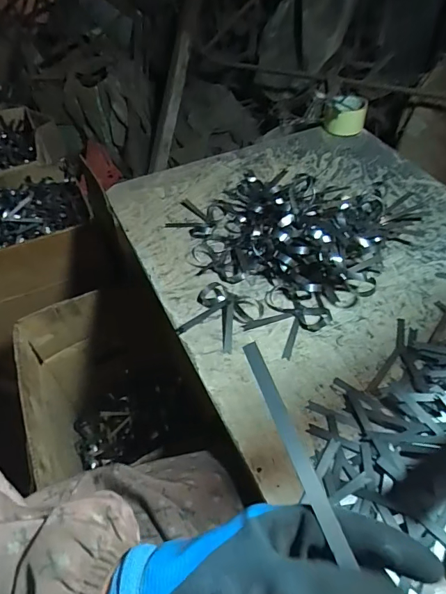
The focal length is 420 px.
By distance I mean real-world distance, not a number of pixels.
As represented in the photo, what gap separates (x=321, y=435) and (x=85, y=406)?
74.0cm

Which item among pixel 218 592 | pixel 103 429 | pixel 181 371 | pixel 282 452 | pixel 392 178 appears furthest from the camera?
pixel 181 371

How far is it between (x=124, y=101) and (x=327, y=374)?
1566mm

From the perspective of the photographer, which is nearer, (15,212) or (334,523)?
(334,523)

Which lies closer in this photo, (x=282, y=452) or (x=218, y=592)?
(x=218, y=592)

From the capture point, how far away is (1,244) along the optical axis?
0.977 meters

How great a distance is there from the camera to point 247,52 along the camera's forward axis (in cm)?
185.8

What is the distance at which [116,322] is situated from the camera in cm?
99.2

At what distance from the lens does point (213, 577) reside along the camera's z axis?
203 mm

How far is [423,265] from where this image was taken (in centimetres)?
61.4

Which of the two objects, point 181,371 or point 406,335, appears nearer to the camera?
point 406,335

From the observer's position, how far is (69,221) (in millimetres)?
1048

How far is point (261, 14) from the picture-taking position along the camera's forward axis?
1688 mm

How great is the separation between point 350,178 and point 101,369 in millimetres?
709

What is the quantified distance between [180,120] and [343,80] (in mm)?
619

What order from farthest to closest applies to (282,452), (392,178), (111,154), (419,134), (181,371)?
(111,154) > (419,134) > (181,371) > (392,178) > (282,452)

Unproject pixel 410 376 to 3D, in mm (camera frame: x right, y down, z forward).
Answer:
(222, 94, 486)

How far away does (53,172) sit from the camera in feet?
3.602

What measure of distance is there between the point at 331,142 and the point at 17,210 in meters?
0.718

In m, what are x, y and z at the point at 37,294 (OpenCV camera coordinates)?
(-0.433, -0.005, 0.992)

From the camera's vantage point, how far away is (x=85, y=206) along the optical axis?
3.473 ft

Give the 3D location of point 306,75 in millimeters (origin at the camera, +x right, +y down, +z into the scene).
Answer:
(327, -863, 1661)

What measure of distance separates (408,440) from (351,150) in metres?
0.594
